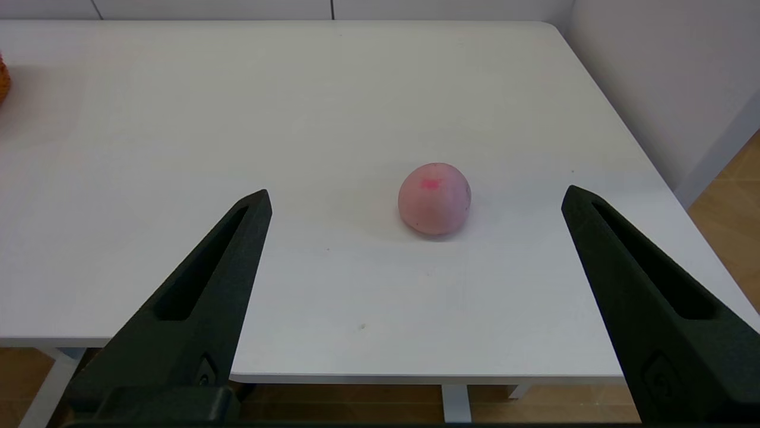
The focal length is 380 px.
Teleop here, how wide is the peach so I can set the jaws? roughly 5.7 centimetres
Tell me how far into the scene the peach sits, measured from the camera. 28.4 centimetres, roughly.
